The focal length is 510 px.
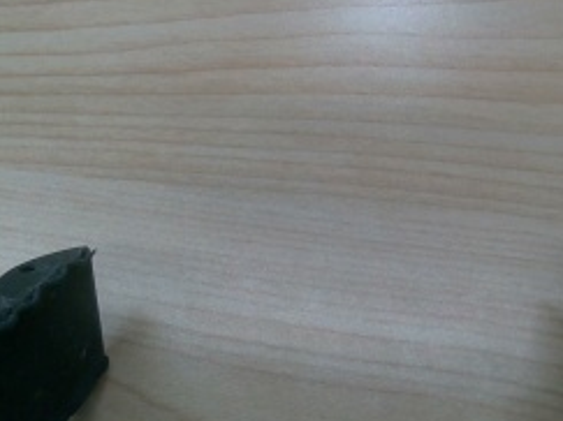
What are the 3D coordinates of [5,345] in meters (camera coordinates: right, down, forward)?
(-0.035, 0.017, 0.064)

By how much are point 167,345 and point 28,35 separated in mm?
96

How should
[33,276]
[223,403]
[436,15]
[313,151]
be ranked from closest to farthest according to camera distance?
1. [33,276]
2. [223,403]
3. [313,151]
4. [436,15]

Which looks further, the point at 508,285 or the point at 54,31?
the point at 54,31

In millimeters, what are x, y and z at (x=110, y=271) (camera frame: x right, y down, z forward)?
(-36, 13, 106)

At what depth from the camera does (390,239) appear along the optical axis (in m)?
0.11

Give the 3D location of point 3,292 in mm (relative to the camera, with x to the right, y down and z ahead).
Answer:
(-38, 11, 70)

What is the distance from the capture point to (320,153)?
0.390ft

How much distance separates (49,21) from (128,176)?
58 mm

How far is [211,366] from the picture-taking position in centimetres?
9.8

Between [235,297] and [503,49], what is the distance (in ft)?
0.32

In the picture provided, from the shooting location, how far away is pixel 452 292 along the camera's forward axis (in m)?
0.10

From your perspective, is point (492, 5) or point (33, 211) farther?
point (492, 5)

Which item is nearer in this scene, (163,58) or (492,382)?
(492,382)

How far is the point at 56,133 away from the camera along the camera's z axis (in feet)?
0.41

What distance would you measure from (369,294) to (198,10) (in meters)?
0.09

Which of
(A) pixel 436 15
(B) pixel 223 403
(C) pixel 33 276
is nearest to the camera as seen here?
(C) pixel 33 276

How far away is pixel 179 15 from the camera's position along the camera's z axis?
14.2 cm

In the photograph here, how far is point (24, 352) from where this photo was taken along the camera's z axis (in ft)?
0.22

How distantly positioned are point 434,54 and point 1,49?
0.12 m

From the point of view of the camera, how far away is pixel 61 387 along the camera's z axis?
7.5 cm

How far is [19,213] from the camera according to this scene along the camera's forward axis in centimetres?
11.3
